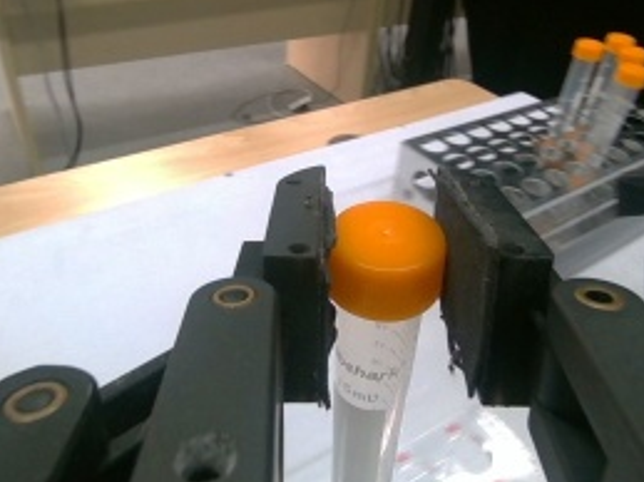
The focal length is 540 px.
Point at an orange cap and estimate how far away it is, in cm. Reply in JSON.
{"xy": [389, 249], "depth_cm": 9.4}
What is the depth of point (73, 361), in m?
0.301
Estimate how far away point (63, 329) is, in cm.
31.9
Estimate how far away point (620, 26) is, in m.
1.169
